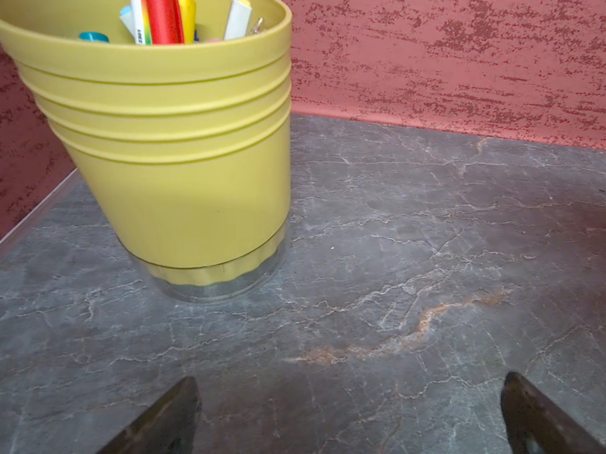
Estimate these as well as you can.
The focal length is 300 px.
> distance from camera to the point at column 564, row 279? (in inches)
9.0
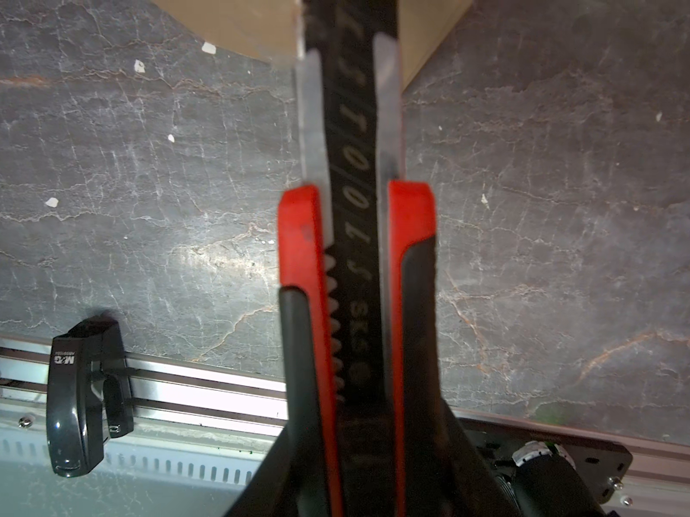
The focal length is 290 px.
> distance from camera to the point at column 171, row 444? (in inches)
11.6
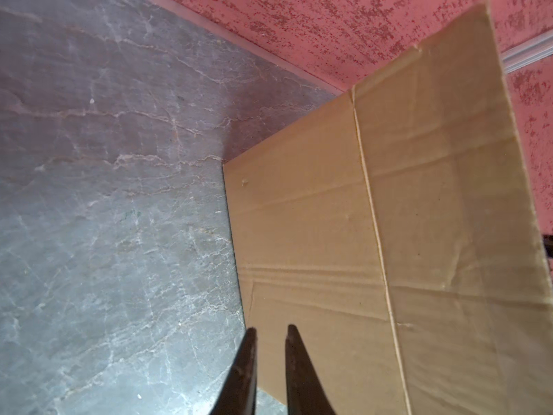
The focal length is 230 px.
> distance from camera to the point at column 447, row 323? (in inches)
4.6
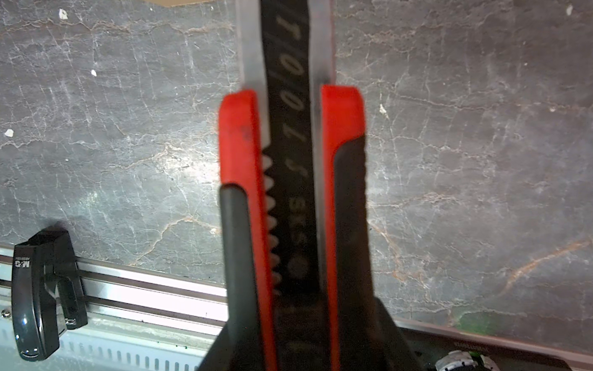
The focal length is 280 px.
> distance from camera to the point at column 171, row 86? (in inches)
8.9
